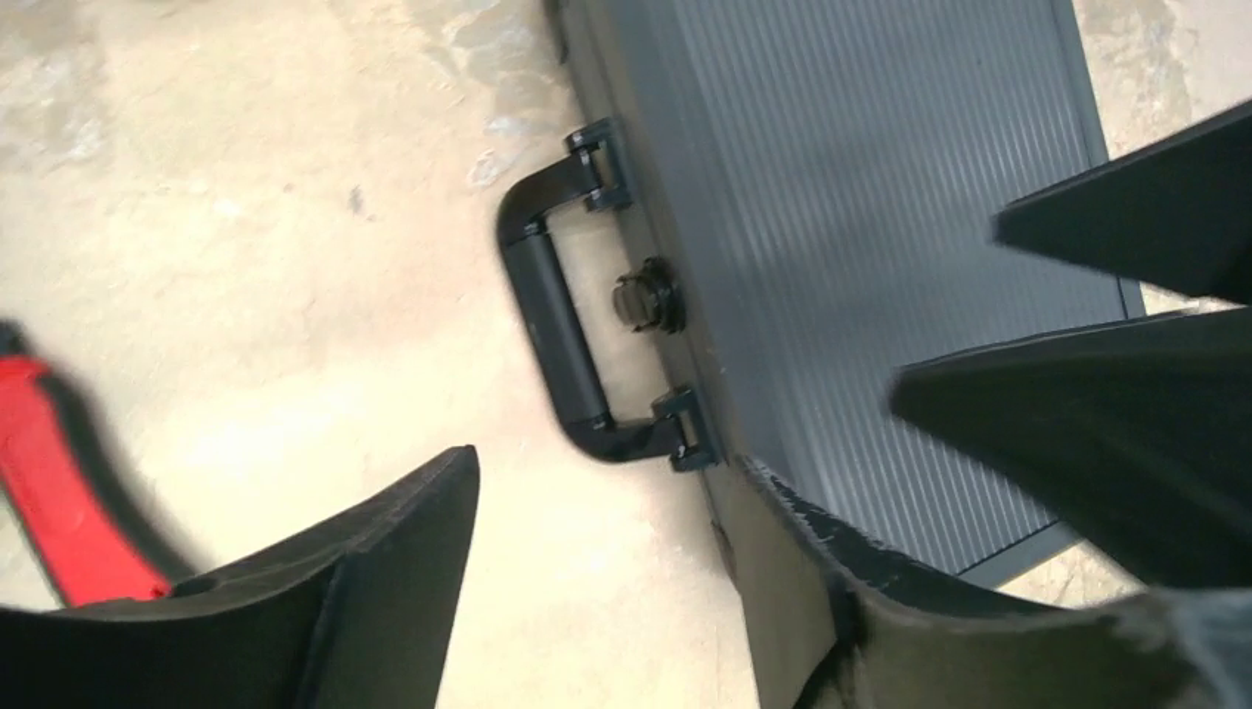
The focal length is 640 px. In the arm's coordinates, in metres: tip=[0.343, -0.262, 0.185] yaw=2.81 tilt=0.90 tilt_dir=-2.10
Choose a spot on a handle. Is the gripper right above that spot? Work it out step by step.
Handle: at (107, 560)
Going straight down, the gripper lands at: (533, 418)
Offset right in the image ≈ -0.171 m
Offset up in the image ≈ -0.054 m
Image right, in the arm's axes = (cos(yaw), sin(yaw)) = (cos(2.81), sin(2.81)) = (-0.946, 0.326)
Image up, in the arm's axes = (-sin(yaw), cos(yaw)) = (-0.326, -0.946)
Move = offset right · image right + offset up · image up = -0.171 · (-0.946, 0.326) + (-0.054) · (-0.326, -0.946) = (0.179, -0.005) m
New position = tip + move = (0.343, -0.262) + (0.179, -0.005) = (0.522, -0.267) m
Distance to move = √(0.179² + (-0.005)²) = 0.179 m
Lined up (within 0.02 m)? 0.179 ≥ 0.02, so no
